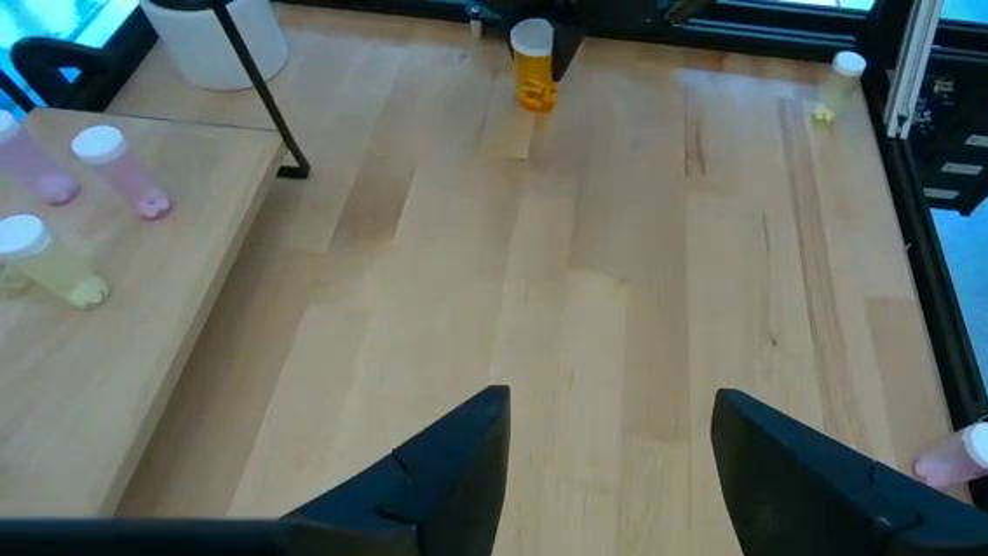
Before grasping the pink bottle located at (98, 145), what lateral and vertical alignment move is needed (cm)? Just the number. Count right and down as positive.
(-29.0, -3.9)
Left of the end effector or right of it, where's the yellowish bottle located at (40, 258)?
left
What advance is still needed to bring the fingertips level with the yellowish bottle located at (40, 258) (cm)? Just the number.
20.4
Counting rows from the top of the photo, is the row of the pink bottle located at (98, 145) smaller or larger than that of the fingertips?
smaller
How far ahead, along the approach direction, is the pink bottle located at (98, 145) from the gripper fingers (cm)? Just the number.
25.3
